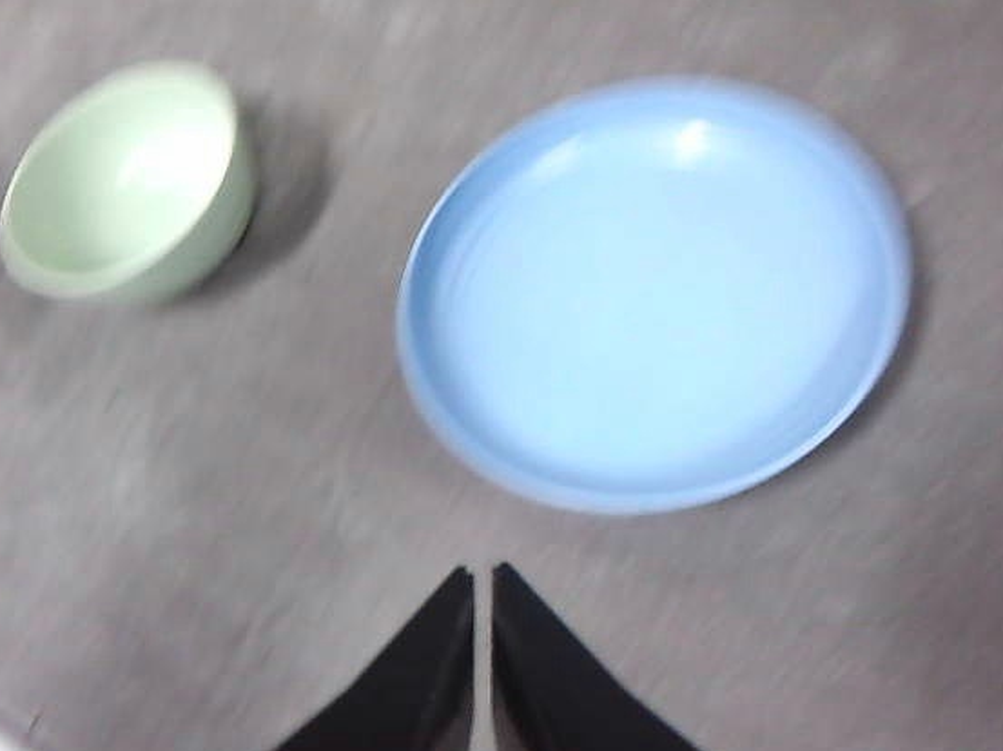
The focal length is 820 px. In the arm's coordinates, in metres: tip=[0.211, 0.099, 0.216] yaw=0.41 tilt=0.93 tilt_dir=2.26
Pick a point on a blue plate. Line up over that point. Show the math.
Blue plate: at (655, 289)
Where the gripper would land: (666, 741)
Error right in the picture ≈ 0.016 m
Error up in the picture ≈ 0.177 m
Picture right, in the arm's axes = (cos(yaw), sin(yaw)) = (cos(0.41), sin(0.41)) = (0.917, 0.399)
Picture up, in the arm's axes = (-sin(yaw), cos(yaw)) = (-0.399, 0.917)
Move = error right · picture right + error up · picture up = 0.016 · (0.917, 0.399) + 0.177 · (-0.399, 0.917) = (-0.056, 0.169) m
Target = tip + move = (0.211, 0.099) + (-0.056, 0.169) = (0.155, 0.268) m
Distance to move = √((-0.056)² + 0.169²) = 0.178 m
Lined up already (within 0.02 m)? 0.178 ≥ 0.02, so no
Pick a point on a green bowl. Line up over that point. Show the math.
Green bowl: at (131, 182)
Where the gripper would land: (666, 741)
Error right in the picture ≈ -0.275 m
Error up in the picture ≈ 0.308 m
Picture right, in the arm's axes = (cos(yaw), sin(yaw)) = (cos(0.41), sin(0.41)) = (0.917, 0.399)
Picture up, in the arm's axes = (-sin(yaw), cos(yaw)) = (-0.399, 0.917)
Move = error right · picture right + error up · picture up = -0.275 · (0.917, 0.399) + 0.308 · (-0.399, 0.917) = (-0.375, 0.173) m
Target = tip + move = (0.211, 0.099) + (-0.375, 0.173) = (-0.164, 0.272) m
Distance to move = √((-0.375)² + 0.173²) = 0.413 m
Lined up already (within 0.02 m)? 0.413 ≥ 0.02, so no
